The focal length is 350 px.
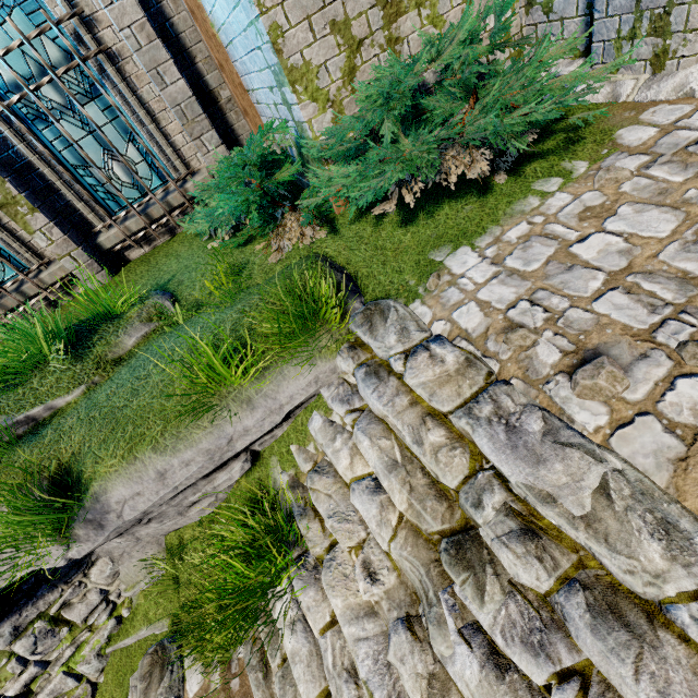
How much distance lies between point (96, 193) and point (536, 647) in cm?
800

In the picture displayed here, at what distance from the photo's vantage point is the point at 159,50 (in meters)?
5.02

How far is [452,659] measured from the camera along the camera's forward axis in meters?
2.06

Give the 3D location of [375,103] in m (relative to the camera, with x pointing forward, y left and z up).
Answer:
(3.40, -0.26, 2.40)

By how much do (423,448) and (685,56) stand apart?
4.04 meters

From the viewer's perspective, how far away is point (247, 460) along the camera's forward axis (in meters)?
3.83

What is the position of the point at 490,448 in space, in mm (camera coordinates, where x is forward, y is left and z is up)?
(2143, -867, -613)

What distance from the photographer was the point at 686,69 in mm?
3057

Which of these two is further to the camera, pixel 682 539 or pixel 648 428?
pixel 648 428

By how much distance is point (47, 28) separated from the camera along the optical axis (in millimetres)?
4648

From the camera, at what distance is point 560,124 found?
367 cm

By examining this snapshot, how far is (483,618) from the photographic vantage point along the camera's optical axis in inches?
76.8

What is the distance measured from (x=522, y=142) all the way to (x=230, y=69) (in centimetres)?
518

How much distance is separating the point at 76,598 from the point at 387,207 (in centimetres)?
597

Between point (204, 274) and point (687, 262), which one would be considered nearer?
point (687, 262)

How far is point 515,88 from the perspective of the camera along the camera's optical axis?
2775mm

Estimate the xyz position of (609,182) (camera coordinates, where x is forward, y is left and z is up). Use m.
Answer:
(2.86, -2.13, 1.36)

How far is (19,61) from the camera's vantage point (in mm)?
4902

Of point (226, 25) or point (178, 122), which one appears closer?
point (226, 25)

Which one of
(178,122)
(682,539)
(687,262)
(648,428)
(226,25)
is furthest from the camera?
(178,122)

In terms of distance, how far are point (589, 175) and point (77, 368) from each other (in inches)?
228

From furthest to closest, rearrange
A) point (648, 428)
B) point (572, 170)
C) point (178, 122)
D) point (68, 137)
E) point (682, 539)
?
point (178, 122) > point (68, 137) > point (572, 170) > point (648, 428) > point (682, 539)

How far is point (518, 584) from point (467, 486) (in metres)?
0.56
